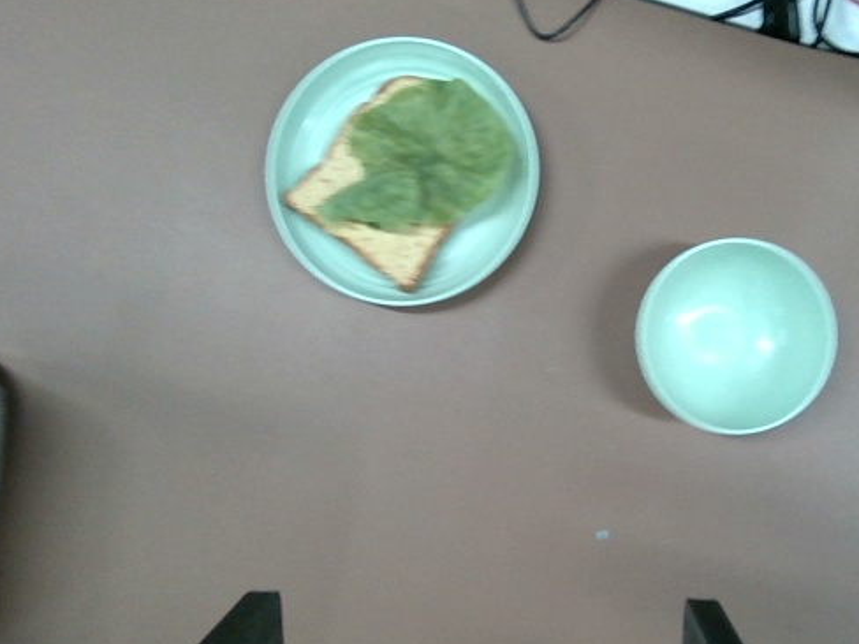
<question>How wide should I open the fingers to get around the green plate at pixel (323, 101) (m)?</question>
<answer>0.201</answer>
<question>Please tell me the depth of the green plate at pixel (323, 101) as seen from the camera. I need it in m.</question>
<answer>0.513</answer>
